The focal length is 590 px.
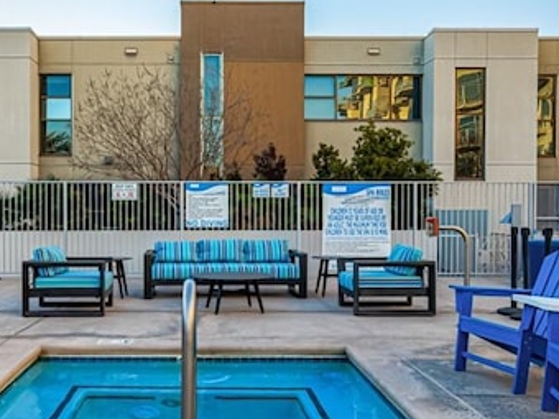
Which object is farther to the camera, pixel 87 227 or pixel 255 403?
pixel 87 227

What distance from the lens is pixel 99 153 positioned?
16068 millimetres

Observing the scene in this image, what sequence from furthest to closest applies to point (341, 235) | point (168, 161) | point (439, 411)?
1. point (168, 161)
2. point (341, 235)
3. point (439, 411)

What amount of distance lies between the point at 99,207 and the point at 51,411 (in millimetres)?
8239

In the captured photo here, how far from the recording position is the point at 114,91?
1624 cm

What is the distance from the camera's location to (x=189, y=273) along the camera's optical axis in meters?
9.19

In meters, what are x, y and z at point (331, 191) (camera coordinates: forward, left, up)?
(12.17, -1.01, 0.37)

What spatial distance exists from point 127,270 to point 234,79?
264 inches

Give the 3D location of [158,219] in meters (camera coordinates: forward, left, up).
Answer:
(12.41, 2.61, -0.21)

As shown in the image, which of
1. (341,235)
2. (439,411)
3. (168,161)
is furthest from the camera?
(168,161)

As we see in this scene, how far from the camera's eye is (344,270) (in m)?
9.28

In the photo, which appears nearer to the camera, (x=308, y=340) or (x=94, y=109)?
(x=308, y=340)

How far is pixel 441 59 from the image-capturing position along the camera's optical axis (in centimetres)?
1706

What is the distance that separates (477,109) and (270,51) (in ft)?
19.7

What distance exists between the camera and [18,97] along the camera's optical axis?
1526 centimetres

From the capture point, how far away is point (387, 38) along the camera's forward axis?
58.3 ft

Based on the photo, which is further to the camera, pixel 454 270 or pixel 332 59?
pixel 332 59

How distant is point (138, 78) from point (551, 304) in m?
14.0

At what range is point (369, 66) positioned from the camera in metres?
17.7

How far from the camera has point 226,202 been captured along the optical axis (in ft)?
40.6

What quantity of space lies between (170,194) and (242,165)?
4.24 metres

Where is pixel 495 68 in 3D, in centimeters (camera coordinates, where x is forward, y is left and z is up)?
(1711, -586, 390)

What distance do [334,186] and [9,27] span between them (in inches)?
395
